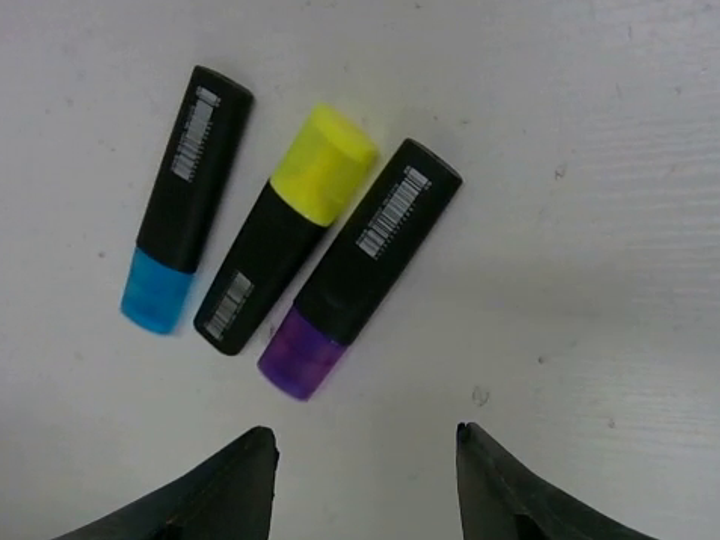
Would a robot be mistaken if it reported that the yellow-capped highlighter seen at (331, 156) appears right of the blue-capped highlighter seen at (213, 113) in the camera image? No.
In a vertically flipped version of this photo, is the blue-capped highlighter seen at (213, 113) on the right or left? Left.
